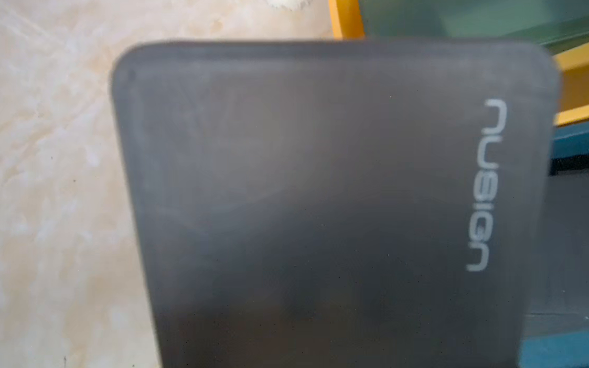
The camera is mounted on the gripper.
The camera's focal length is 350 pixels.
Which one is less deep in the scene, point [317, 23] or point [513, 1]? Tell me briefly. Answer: point [513, 1]
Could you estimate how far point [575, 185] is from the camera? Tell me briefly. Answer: 175 mm.
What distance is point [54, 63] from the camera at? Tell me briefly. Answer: 406 mm or so.
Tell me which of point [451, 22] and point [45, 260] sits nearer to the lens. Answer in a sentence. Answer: Pretty sure it's point [451, 22].
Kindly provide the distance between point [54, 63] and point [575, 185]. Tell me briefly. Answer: Looks like 484 mm.
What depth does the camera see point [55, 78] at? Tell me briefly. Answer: Roughly 401 mm.
